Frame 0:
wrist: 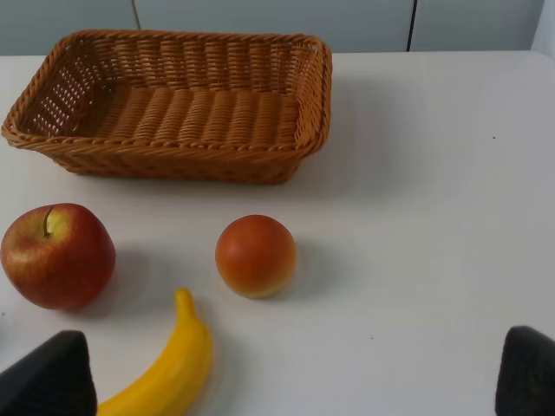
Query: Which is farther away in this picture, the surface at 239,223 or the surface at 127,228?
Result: The surface at 127,228 is further away.
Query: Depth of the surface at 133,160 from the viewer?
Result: The surface at 133,160 sits about 48.6 centimeters away.
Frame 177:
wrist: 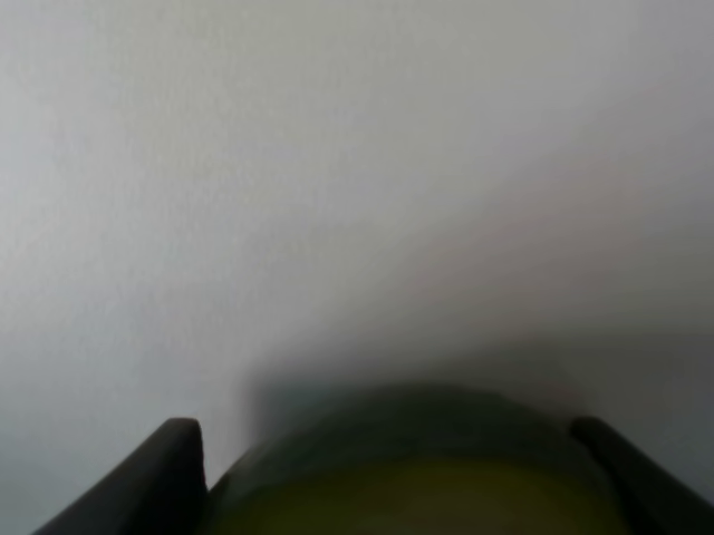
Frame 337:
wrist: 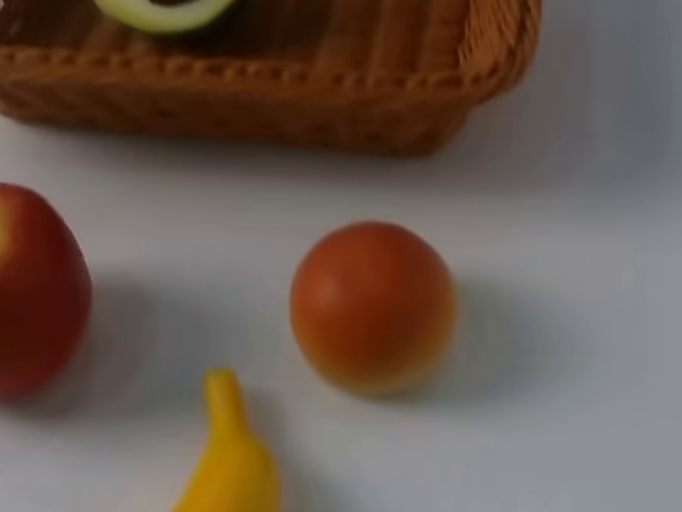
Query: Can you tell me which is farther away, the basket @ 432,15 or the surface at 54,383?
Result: The basket @ 432,15 lies farther out.
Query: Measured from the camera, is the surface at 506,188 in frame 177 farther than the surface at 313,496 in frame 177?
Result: yes
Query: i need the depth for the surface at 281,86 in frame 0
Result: Maybe 61.3 centimeters.
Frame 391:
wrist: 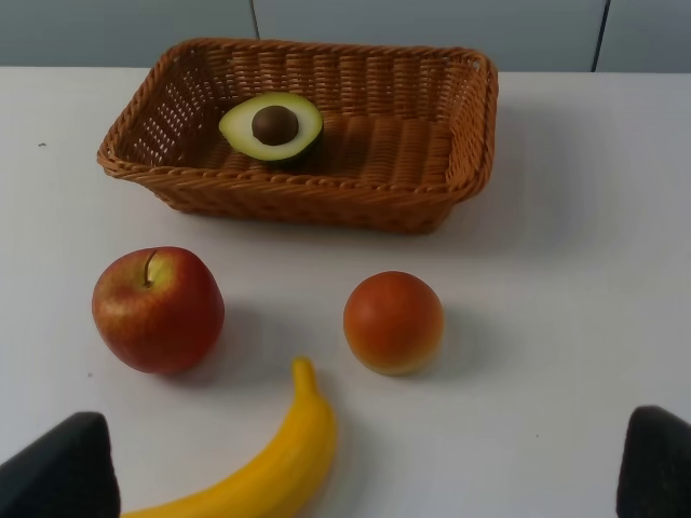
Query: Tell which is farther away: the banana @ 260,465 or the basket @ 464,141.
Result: I'd go with the basket.
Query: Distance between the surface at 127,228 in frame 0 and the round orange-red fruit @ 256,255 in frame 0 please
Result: Best guess: 14.9 centimeters.
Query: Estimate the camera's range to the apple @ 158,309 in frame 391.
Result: It's about 39.4 centimeters away.
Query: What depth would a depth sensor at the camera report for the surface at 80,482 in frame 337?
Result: The surface at 80,482 in frame 337 sits about 41.2 centimeters away.
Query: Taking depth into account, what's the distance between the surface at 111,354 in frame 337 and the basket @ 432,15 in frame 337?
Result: roughly 25.0 centimeters
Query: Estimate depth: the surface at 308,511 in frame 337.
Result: Approximately 40.3 centimeters.
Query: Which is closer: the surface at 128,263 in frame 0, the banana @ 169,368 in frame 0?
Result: I'd say the banana @ 169,368 in frame 0.
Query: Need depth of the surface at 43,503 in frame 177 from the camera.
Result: It's about 14.6 centimeters away.
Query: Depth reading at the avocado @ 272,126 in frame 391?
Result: Around 54.9 centimeters.
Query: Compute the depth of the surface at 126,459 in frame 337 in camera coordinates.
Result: 41.8 centimeters.
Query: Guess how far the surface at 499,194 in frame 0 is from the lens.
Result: Roughly 50.8 centimeters from the viewpoint.
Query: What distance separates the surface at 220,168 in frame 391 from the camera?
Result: It's roughly 58.5 centimeters from the lens.
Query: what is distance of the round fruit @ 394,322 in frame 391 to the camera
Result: Its depth is about 40.3 centimeters.
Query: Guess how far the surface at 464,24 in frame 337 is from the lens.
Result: I'd say 55.9 centimeters.
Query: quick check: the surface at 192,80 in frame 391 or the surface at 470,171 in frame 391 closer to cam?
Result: It's the surface at 470,171 in frame 391.
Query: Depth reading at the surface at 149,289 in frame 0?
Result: Approximately 44.1 centimeters.
